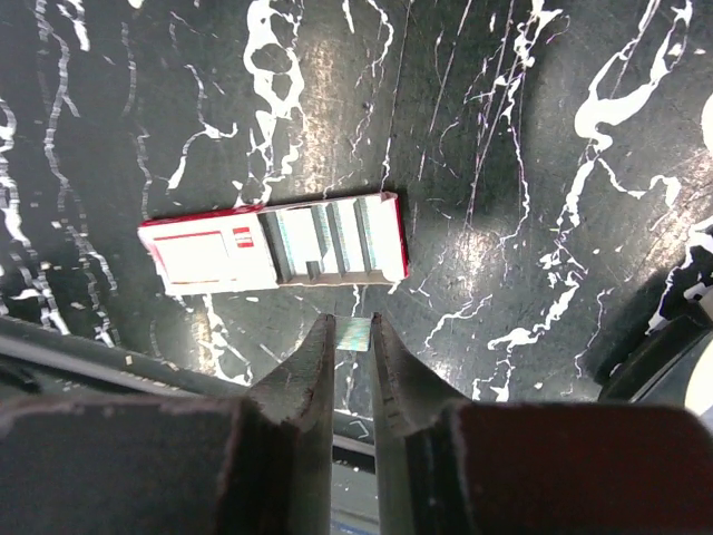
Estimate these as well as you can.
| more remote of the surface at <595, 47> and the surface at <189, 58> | the surface at <189, 58> |
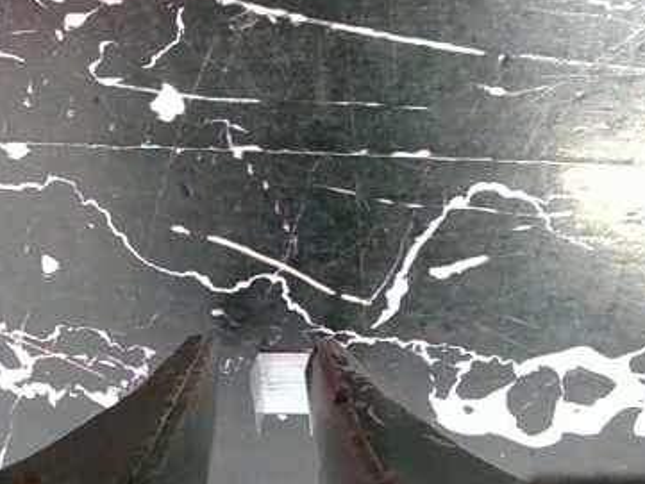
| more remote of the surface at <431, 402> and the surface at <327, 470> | the surface at <431, 402> |
